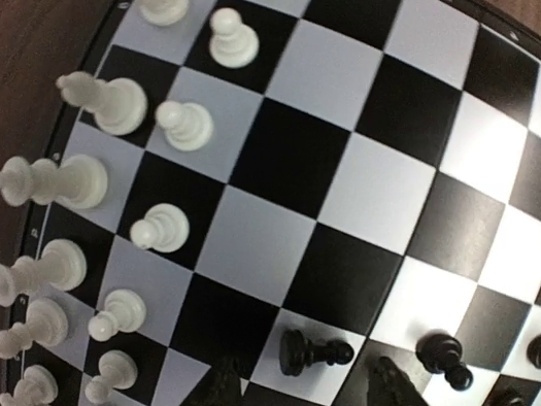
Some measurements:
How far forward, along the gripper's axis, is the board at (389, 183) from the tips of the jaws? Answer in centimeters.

It's 4.2 centimeters.

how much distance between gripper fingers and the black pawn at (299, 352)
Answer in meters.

The fingertips are 0.007 meters from the black pawn at (299, 352).

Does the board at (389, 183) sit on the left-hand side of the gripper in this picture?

No.

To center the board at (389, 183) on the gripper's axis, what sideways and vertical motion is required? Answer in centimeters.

To center the board at (389, 183) on the tool axis, the gripper moves 2.8 centimeters right and 4.3 centimeters up.

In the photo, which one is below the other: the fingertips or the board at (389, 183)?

In the photo, the fingertips are below the board at (389, 183).

